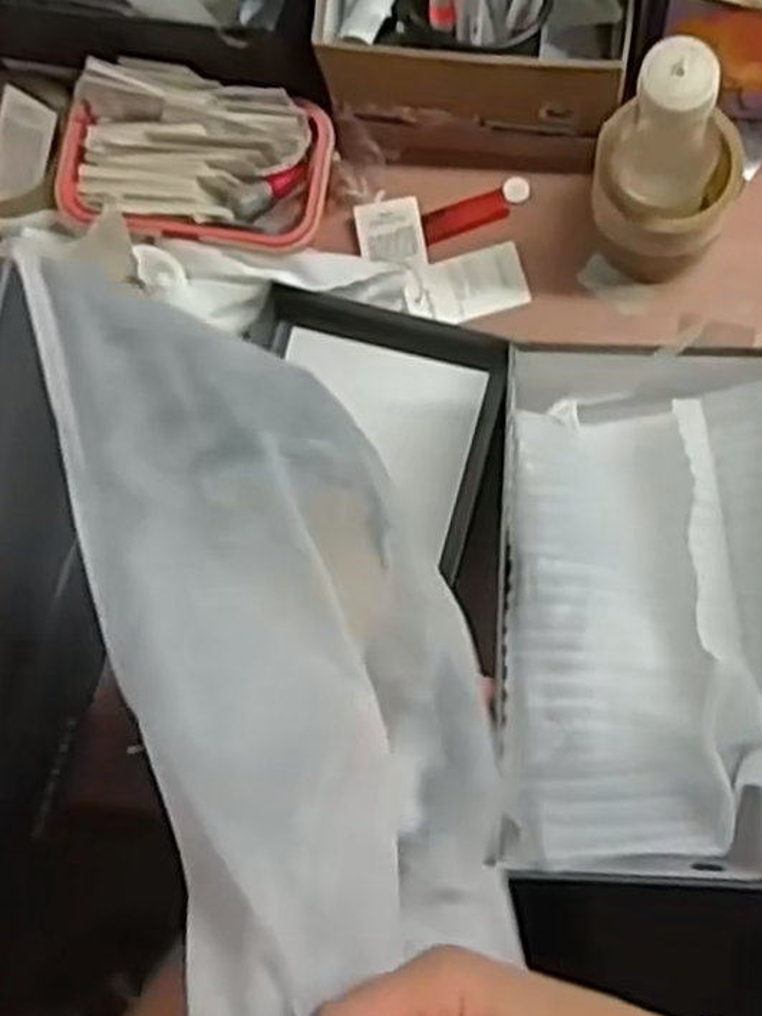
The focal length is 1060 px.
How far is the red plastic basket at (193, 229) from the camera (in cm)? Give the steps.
Endpoints: (60, 144), (328, 181)
Real size ≈ 17.1 cm
Size in pixels = √((328 - 60)² + (181 - 144)²) = 271 px
Distance from the camera = focal length · real size / size in pixels = 1060 · 17.1 / 271 = 66.9 cm
